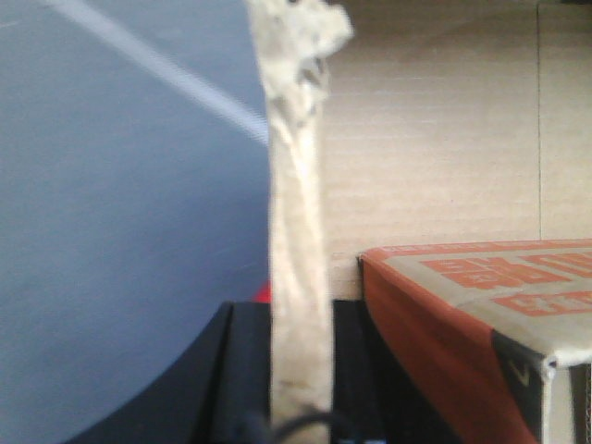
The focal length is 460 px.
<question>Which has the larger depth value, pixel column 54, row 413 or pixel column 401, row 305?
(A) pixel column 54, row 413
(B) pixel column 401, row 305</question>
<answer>(A) pixel column 54, row 413</answer>
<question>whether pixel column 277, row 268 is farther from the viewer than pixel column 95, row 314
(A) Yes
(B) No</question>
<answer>(B) No</answer>
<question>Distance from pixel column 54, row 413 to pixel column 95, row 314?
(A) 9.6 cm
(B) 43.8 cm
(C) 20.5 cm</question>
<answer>(A) 9.6 cm</answer>
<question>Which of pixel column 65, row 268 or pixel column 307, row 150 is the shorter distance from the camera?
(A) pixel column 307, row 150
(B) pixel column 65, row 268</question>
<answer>(A) pixel column 307, row 150</answer>
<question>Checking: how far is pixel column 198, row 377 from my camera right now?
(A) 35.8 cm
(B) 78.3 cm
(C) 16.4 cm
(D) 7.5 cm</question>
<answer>(D) 7.5 cm</answer>
